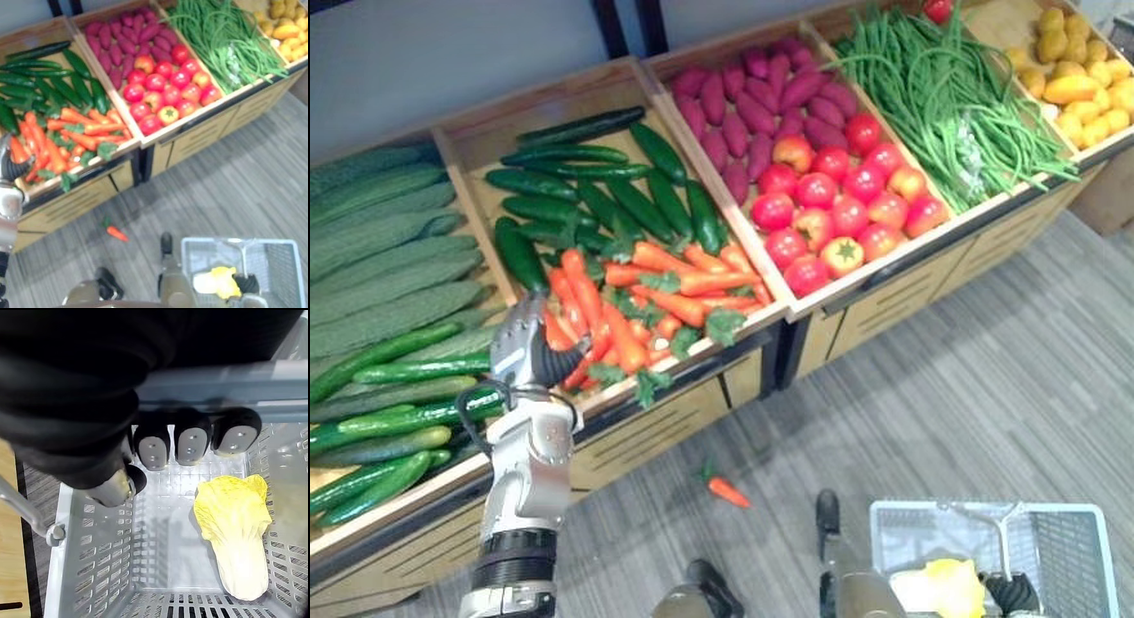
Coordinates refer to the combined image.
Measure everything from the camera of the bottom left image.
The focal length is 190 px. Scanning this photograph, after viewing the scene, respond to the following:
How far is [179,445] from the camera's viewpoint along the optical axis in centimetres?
9.1

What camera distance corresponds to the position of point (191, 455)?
98mm

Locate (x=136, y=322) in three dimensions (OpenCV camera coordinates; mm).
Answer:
(-4, -30, 43)

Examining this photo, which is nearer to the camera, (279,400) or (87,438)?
(87,438)

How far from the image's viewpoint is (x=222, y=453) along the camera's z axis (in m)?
0.10

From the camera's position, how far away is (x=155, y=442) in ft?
0.28

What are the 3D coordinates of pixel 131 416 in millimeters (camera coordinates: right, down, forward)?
(-7, -15, 61)

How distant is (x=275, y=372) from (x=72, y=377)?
6.3cm

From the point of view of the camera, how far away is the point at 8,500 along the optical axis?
0.10 meters

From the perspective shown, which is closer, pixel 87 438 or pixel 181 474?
pixel 87 438

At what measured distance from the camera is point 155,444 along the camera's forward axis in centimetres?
8.6

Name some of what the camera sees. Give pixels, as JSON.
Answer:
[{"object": "yellow cabbage", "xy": [233, 529]}]

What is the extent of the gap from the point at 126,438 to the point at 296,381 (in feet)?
0.20

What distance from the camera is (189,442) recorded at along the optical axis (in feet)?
0.29

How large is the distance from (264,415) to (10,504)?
13.2 cm

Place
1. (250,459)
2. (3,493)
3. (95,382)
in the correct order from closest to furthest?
(95,382) → (3,493) → (250,459)

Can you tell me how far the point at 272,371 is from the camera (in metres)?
0.07

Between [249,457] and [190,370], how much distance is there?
291 millimetres
